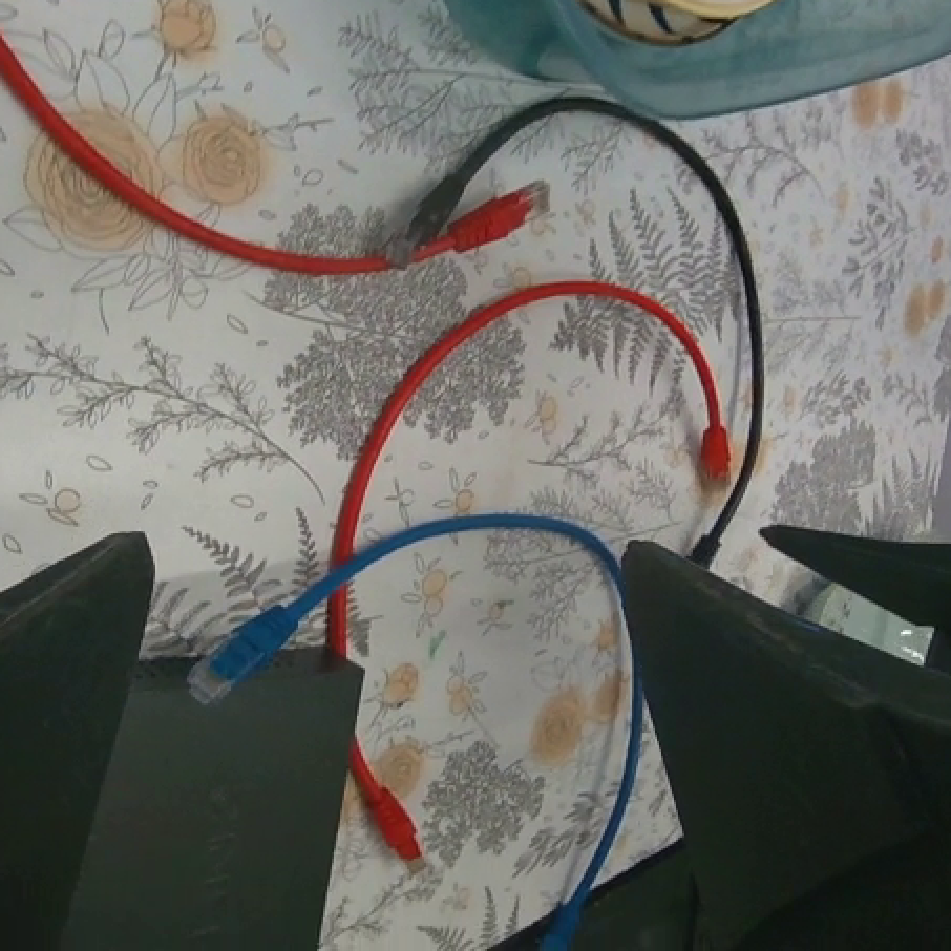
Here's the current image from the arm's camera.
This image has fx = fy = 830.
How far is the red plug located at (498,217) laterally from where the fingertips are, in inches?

Looks like 1.6 in to the right.

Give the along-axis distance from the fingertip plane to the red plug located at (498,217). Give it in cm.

The red plug located at (498,217): 18.1 cm.

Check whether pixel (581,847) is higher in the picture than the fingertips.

No.

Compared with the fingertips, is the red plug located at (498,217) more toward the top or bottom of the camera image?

The red plug located at (498,217) is closer to the top edge than the fingertips.

